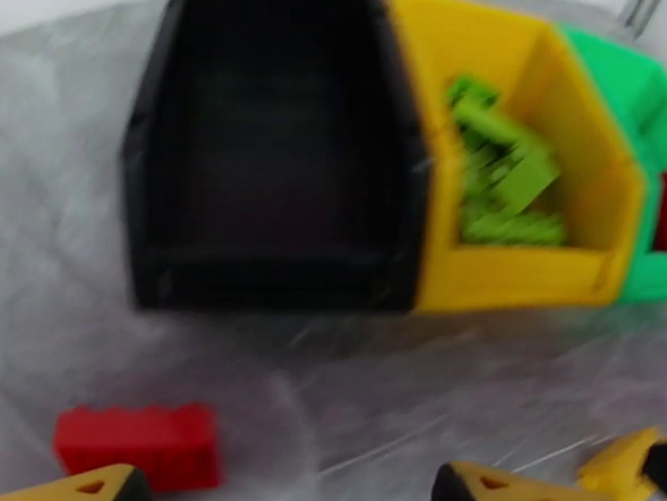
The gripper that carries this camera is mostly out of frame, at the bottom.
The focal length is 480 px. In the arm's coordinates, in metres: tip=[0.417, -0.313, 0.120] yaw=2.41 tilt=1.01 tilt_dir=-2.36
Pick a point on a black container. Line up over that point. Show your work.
Black container: at (278, 164)
Where the gripper would land: (274, 495)
Gap right in the picture: about -0.002 m
Gap up in the picture: about 0.171 m
Picture right, in the arm's axes = (cos(yaw), sin(yaw)) = (cos(2.41), sin(2.41)) = (-0.744, 0.668)
Picture up, in the arm's axes = (-sin(yaw), cos(yaw)) = (-0.668, -0.744)
Move = gap right * picture right + gap up * picture up = -0.002 * (-0.744, 0.668) + 0.171 * (-0.668, -0.744) = (-0.113, -0.129) m
Goal = tip + move = (0.417, -0.313) + (-0.113, -0.129) = (0.304, -0.442) m
Distance to move = sqrt((-0.113)^2 + (-0.129)^2) = 0.171 m
Lined up already (within 0.02 m)? 0.171 >= 0.02, so no
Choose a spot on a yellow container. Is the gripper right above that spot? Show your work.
Yellow container: at (451, 37)
Where the gripper would land: (274, 495)
Gap right in the picture: about 0.100 m
Gap up in the picture: about 0.244 m
Picture right, in the arm's axes = (cos(yaw), sin(yaw)) = (cos(2.41), sin(2.41)) = (-0.744, 0.668)
Picture up, in the arm's axes = (-sin(yaw), cos(yaw)) = (-0.668, -0.744)
Move = gap right * picture right + gap up * picture up = 0.100 * (-0.744, 0.668) + 0.244 * (-0.668, -0.744) = (-0.237, -0.115) m
Goal = tip + move = (0.417, -0.313) + (-0.237, -0.115) = (0.180, -0.428) m
Distance to move = sqrt((-0.237)^2 + (-0.115)^2) = 0.263 m
Lined up (within 0.02 m)? 0.263 >= 0.02, so no
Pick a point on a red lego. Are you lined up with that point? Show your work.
Red lego: at (168, 442)
Where the gripper would land: (274, 495)
Gap right in the picture: about -0.042 m
Gap up in the picture: about 0.018 m
Picture right, in the arm's axes = (cos(yaw), sin(yaw)) = (cos(2.41), sin(2.41)) = (-0.744, 0.668)
Picture up, in the arm's axes = (-sin(yaw), cos(yaw)) = (-0.668, -0.744)
Move = gap right * picture right + gap up * picture up = -0.042 * (-0.744, 0.668) + 0.018 * (-0.668, -0.744) = (0.019, -0.041) m
Goal = tip + move = (0.417, -0.313) + (0.019, -0.041) = (0.436, -0.354) m
Distance to move = sqrt(0.019^2 + (-0.041)^2) = 0.045 m
Lined up (within 0.02 m)? 0.045 >= 0.02, so no
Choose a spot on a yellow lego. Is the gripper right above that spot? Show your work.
Yellow lego: at (612, 473)
Where the gripper would land: (274, 495)
Gap right in the picture: about 0.156 m
Gap up in the picture: about -0.009 m, after correcting for the viewing angle (in raw pixels, the point is above the landing spot)
Picture right, in the arm's axes = (cos(yaw), sin(yaw)) = (cos(2.41), sin(2.41)) = (-0.744, 0.668)
Picture up, in the arm's axes = (-sin(yaw), cos(yaw)) = (-0.668, -0.744)
Move = gap right * picture right + gap up * picture up = 0.156 * (-0.744, 0.668) + (-0.009) * (-0.668, -0.744) = (-0.110, 0.111) m
Goal = tip + move = (0.417, -0.313) + (-0.110, 0.111) = (0.307, -0.202) m
Distance to move = sqrt((-0.110)^2 + 0.111^2) = 0.156 m
Lined up (within 0.02 m)? 0.156 >= 0.02, so no
